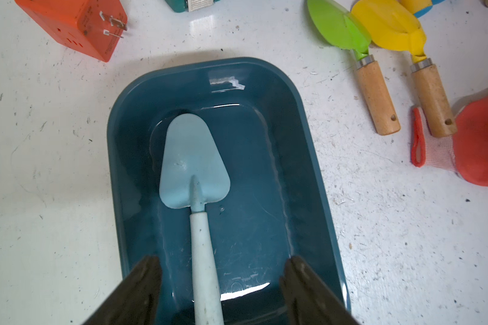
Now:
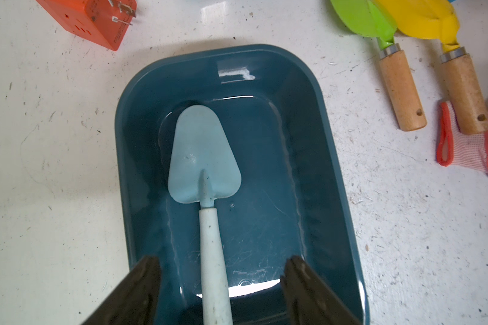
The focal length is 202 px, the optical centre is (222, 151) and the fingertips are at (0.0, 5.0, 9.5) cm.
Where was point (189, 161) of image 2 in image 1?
[179, 167]
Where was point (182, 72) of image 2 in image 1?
[172, 82]
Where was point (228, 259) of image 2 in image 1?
[219, 261]
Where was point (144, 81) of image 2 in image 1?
[136, 92]
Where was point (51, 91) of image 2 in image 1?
[42, 102]
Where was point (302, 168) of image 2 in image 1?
[287, 172]
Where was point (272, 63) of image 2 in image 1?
[257, 74]
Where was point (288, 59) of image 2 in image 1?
[271, 71]
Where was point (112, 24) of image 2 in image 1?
[104, 37]
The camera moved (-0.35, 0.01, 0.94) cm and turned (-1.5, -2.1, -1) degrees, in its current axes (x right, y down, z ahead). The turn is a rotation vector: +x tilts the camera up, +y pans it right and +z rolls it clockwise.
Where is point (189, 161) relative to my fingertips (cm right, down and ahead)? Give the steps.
Same point in image 1: (179, 167)
Lens distortion: small
Corrected for the turn = (179, 167) rotated by (1.5, 2.1, 1) degrees = (187, 161)
Disparity in x = 187 - 189 = -2 px, too small to triangulate
Depth ≈ 20.4 cm
Right of the camera = (x - centre x) * depth / focal length = (189 - 222) * 20.4 / 202 = -3.3 cm
Down from the camera = (y - centre y) * depth / focal length = (161 - 151) * 20.4 / 202 = 1.0 cm
Offset = (right, down, depth) - fingertips = (-3.3, 1.0, 20.4) - (0.0, 5.0, 9.5) = (-3.3, -4.0, 10.9) cm
Between the fingers? no
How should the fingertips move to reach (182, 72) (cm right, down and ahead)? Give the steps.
Same point in image 1: (172, 82)
Lens distortion: small
Corrected for the turn = (172, 82) rotated by (1.5, 2.1, 1) degrees = (181, 76)
Disparity in y = 76 - 72 = 4 px, too small to triangulate
Depth ≈ 17.3 cm
Right of the camera ≈ -3.4 cm
Down from the camera ≈ -6.4 cm
Offset = (right, down, depth) - fingertips = (-3.4, -6.4, 17.3) - (0.0, 5.0, 9.5) = (-3.4, -11.4, 7.8) cm
Between the fingers? no
